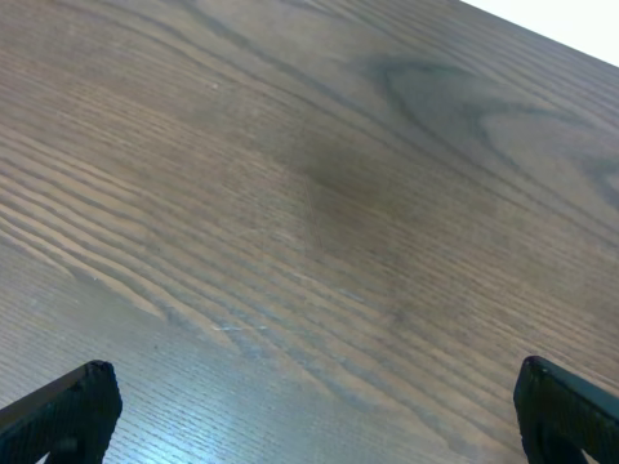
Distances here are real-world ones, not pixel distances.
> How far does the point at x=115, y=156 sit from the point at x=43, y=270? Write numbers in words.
ten centimetres
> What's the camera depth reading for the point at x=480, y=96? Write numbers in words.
thirty-six centimetres
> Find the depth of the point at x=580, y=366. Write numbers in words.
thirty-one centimetres
